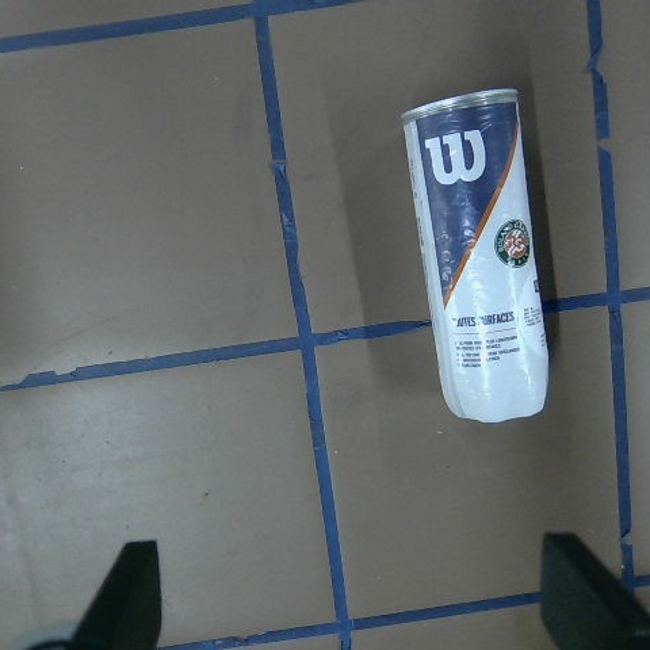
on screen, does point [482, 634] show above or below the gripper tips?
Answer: below
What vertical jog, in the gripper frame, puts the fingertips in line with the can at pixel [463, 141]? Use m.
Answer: up: 0.151 metres
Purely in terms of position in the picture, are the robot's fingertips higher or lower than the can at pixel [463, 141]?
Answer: lower
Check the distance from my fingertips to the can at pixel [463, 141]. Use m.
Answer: 0.300 metres
